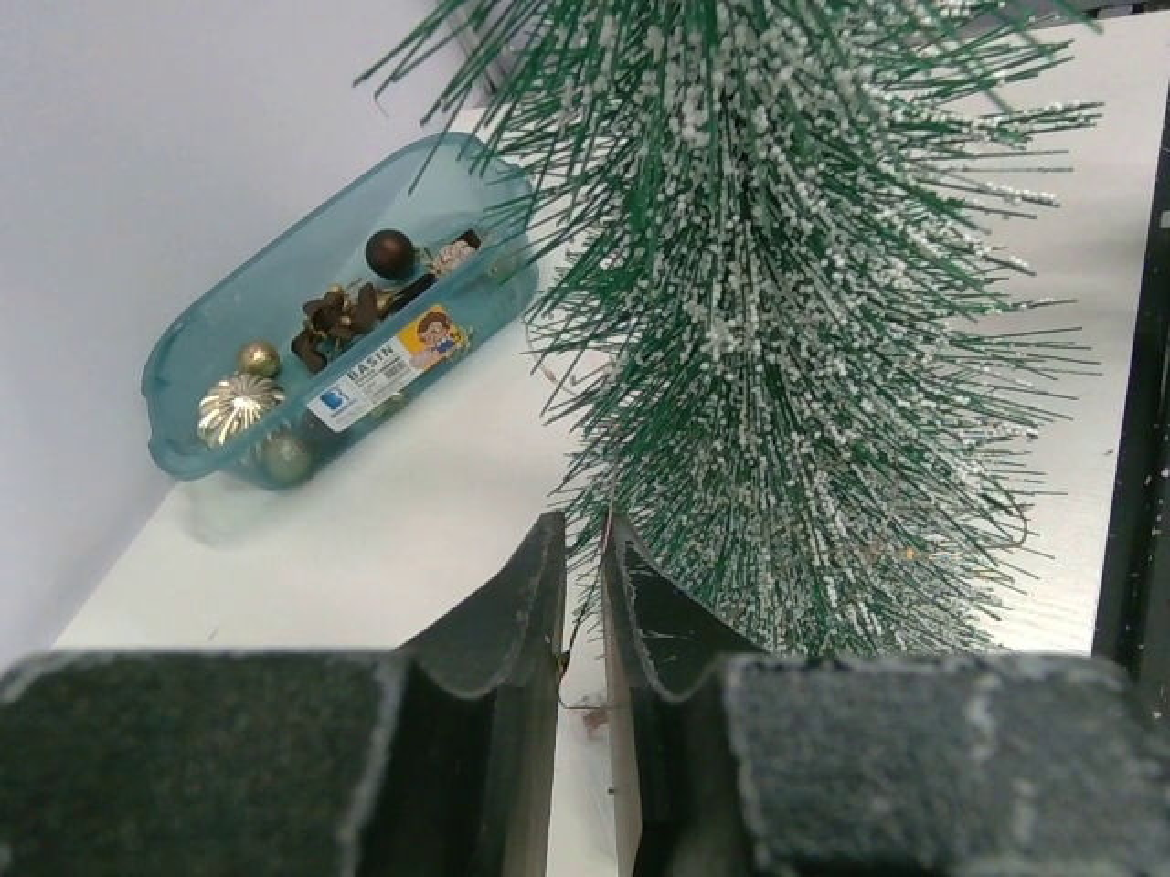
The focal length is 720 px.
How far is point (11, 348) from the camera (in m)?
0.567
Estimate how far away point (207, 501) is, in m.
0.630
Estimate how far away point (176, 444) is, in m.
0.560
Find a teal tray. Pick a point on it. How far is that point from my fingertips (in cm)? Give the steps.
Where the fingertips would meet: pixel (582, 529), depth ≈ 14.9 cm
Teal tray: pixel (326, 412), depth ≈ 54.3 cm
Ahead = object depth − fingertip depth = 54.3 − 14.9 = 39.4 cm
Right of the fingertips ≈ -20.0 cm
Down from the fingertips ≈ -4.2 cm
Straight-line distance = √(ahead² + right² + down²) = √(39.4² + (-20.0)² + (-4.2)²) = 44.4 cm
